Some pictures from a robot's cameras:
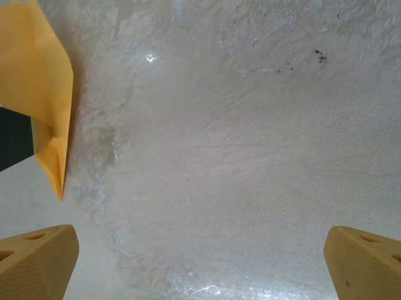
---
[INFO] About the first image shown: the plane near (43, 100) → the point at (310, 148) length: 27.4 cm.
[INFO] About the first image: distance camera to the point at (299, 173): 15.4 cm.
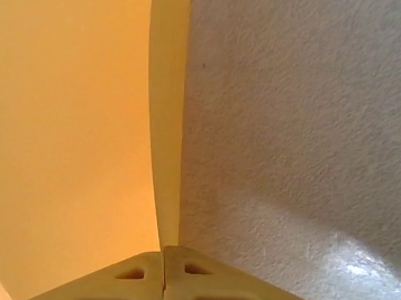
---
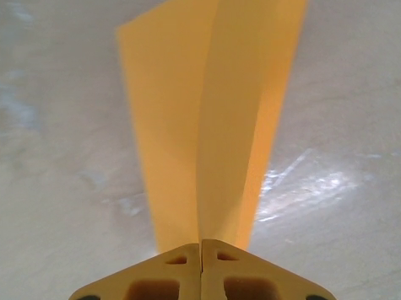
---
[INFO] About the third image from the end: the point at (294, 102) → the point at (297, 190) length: 5.6 cm.
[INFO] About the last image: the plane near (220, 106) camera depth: 14.3 cm.
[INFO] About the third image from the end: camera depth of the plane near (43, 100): 27.2 cm.
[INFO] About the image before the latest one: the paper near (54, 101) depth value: 10.2 cm.
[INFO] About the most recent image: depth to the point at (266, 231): 16.4 cm.
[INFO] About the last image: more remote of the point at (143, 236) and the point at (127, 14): The point at (143, 236).
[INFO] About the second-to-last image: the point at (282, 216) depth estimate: 11.0 cm.
